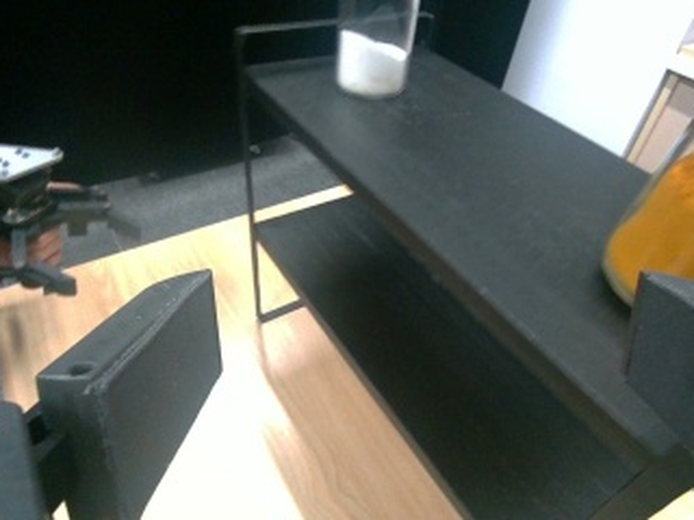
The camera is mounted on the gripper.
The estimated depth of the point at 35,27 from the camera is 130.5 cm.
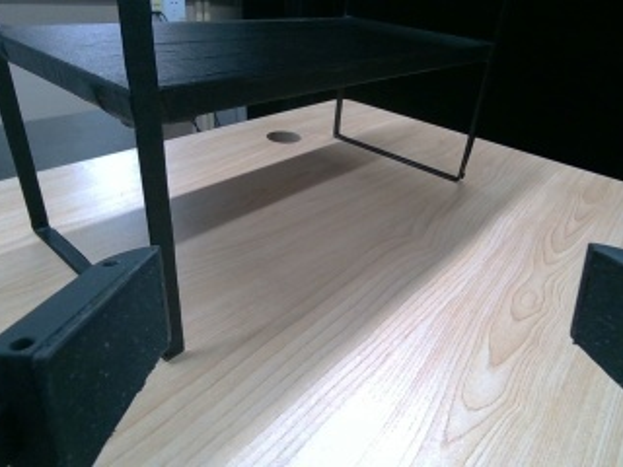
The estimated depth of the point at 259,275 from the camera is 42.0 cm.
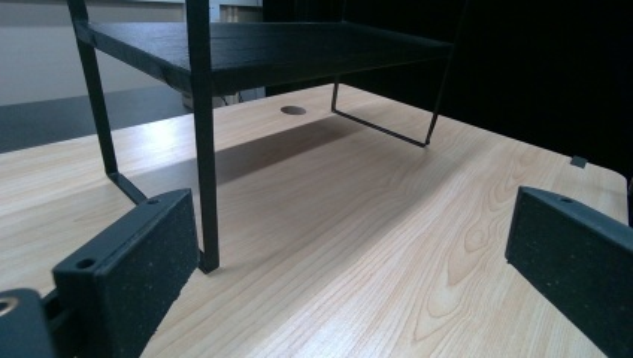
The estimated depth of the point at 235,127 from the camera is 64.9 cm.
